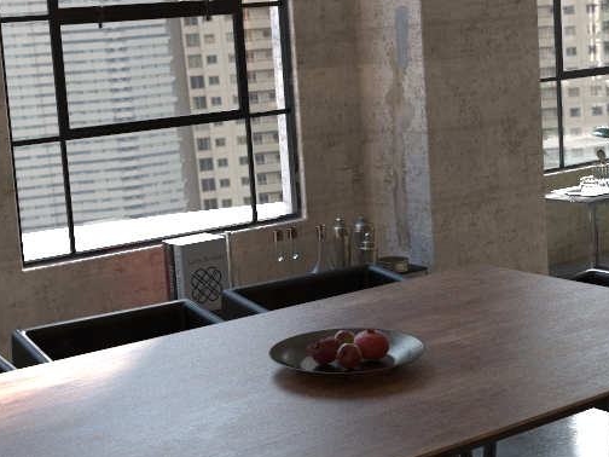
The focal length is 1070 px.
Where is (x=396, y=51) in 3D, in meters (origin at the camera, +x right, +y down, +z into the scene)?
(0.52, -1.01, 6.16)

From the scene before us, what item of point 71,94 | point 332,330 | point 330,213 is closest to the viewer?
point 332,330

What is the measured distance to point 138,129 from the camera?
5707 mm

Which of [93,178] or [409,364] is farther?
[93,178]

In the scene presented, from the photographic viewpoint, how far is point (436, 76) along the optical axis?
6.07 m

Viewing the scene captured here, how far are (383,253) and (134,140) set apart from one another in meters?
1.74

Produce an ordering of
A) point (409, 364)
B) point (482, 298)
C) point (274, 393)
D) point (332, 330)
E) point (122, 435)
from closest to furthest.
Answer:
point (122, 435) → point (274, 393) → point (409, 364) → point (332, 330) → point (482, 298)

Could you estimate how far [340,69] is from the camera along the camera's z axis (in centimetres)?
639

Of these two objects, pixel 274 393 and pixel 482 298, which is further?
pixel 482 298

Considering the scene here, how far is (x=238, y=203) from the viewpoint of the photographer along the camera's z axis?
6147mm

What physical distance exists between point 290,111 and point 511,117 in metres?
1.31

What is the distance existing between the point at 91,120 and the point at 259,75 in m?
1.09

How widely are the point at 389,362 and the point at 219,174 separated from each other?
3.15 metres

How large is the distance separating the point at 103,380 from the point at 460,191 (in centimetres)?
360

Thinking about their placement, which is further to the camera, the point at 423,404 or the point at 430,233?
the point at 430,233

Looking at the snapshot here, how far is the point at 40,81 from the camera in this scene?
5356 mm

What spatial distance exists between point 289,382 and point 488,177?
369 cm

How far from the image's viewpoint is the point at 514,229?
6.55 metres

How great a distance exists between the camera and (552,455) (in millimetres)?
4331

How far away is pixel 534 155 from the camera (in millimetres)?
6591

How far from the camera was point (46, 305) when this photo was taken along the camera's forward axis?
5.43m

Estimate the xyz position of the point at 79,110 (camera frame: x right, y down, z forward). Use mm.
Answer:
(-1176, -615, 5498)

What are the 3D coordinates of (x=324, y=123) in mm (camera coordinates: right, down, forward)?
(116, -619, 6360)
